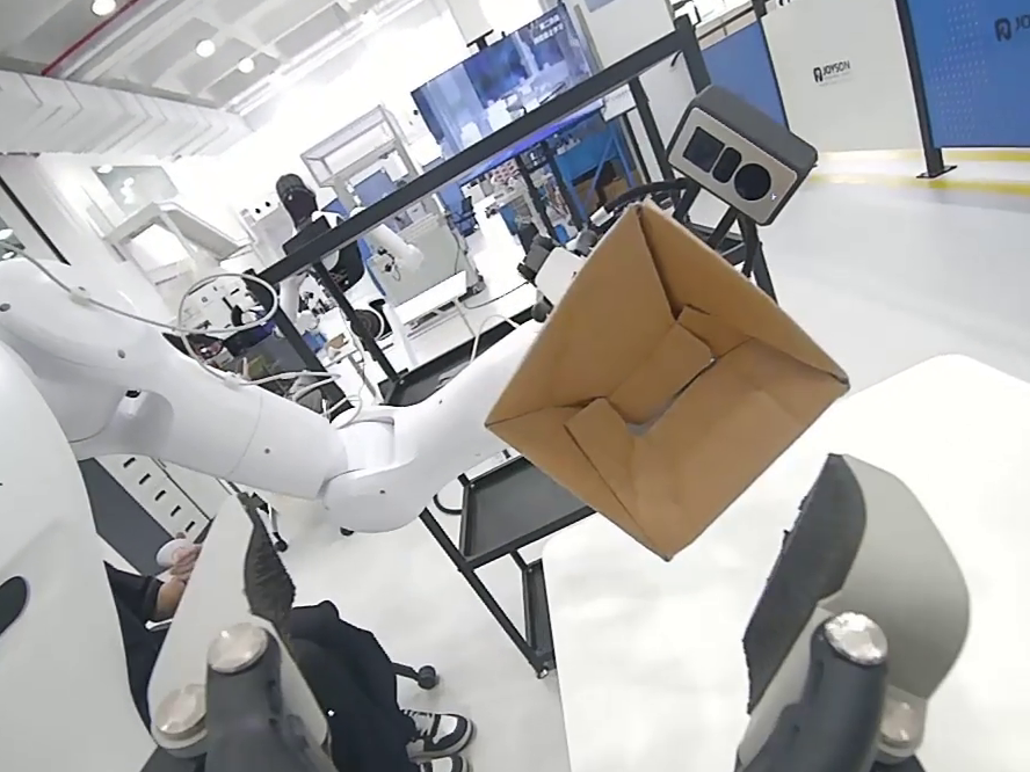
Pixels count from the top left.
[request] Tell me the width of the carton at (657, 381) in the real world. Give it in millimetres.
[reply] 86 mm
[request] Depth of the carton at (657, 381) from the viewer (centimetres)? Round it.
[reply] 20 cm
